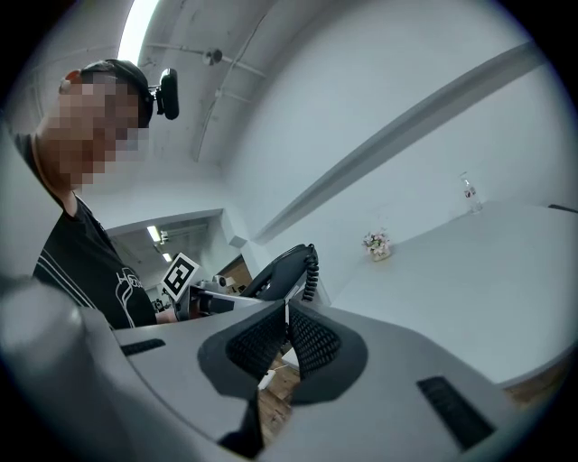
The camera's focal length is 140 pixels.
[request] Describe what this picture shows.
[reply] A fisheye view past a gripper's dark textured fingers shows a person in a black top with a device strapped to their head, beside a white table holding a small bunch of flowers and a clear glass bottle.
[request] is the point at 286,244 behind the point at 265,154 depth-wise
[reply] yes
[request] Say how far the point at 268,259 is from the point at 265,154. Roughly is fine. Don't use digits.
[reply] one hundred thirty-nine centimetres
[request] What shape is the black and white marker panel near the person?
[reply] Square, tilted onto a corner
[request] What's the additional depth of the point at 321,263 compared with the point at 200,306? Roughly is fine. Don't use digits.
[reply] one hundred twenty centimetres
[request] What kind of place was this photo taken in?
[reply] It is an indoor room with plain white walls and strip lights on the ceiling.
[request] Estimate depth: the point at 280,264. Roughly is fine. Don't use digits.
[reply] nineteen centimetres
